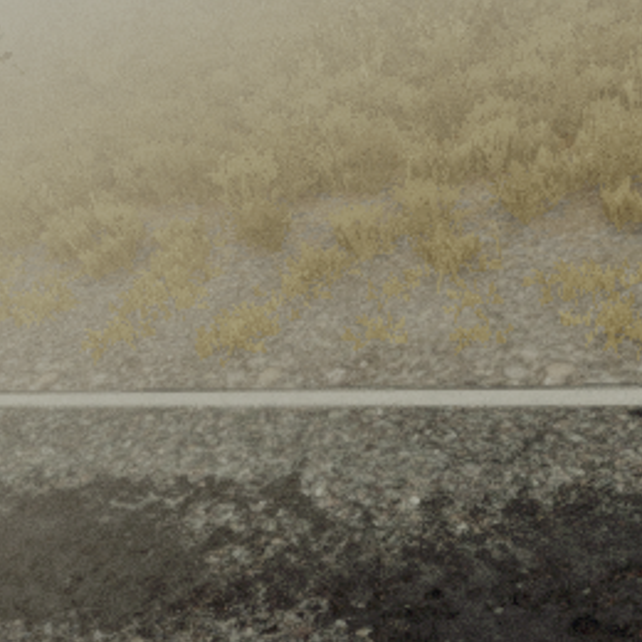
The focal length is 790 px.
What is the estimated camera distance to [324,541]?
4026mm

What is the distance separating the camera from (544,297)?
18.6ft

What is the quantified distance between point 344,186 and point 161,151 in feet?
7.49

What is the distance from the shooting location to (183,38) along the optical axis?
1539 cm

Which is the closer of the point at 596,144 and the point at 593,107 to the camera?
the point at 596,144

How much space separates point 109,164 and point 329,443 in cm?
700

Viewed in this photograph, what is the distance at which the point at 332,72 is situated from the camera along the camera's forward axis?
36.9 ft

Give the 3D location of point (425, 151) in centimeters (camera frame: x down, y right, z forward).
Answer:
(-162, 99, 775)

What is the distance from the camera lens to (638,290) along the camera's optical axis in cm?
560

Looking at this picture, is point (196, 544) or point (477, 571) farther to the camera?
point (196, 544)

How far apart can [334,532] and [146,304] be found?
3.64 meters

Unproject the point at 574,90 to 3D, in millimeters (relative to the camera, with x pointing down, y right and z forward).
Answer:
(-2279, 2495, 8072)

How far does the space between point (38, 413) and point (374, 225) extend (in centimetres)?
309

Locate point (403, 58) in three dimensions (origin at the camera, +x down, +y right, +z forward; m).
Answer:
(-3.53, 1.09, 10.87)

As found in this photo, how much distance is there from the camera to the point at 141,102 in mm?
12365

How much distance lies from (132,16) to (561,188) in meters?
14.8

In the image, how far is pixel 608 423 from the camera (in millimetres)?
4355

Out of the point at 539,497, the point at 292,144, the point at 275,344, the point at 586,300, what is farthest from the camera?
the point at 292,144

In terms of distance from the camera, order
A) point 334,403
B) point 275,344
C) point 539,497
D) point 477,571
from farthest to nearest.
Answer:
point 275,344 → point 334,403 → point 539,497 → point 477,571

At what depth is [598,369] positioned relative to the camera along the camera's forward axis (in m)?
4.95

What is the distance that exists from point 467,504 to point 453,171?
14.6ft

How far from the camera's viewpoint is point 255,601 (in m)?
3.79

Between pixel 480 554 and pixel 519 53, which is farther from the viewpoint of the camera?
pixel 519 53
